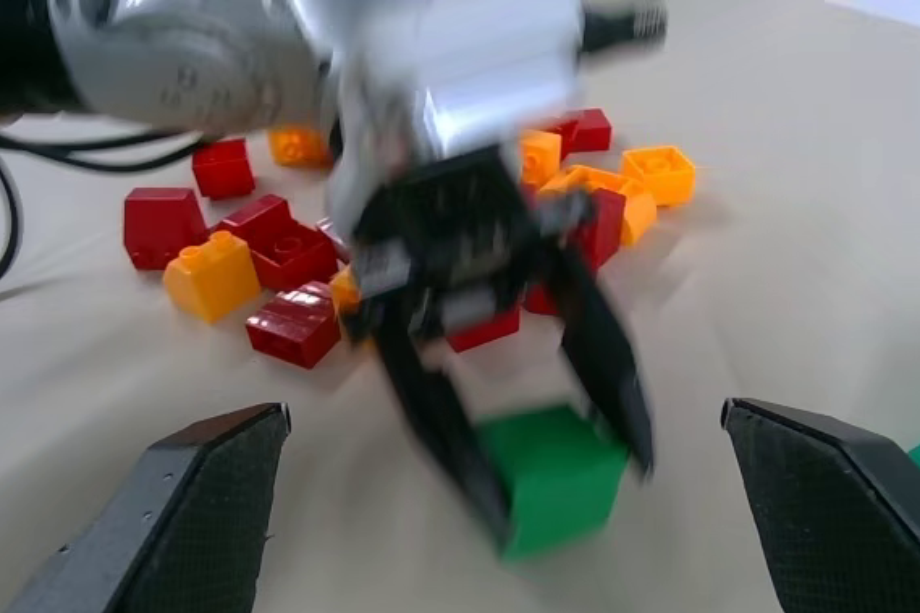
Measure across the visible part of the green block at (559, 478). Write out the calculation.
Actual span ≈ 4.0 cm
Endpoints: (545, 410), (572, 539)
Span in pixels = sqrt((572 - 545)^2 + (539 - 410)^2) = 132 px
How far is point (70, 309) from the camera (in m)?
0.289
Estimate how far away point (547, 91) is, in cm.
14.4
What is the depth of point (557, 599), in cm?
18.4
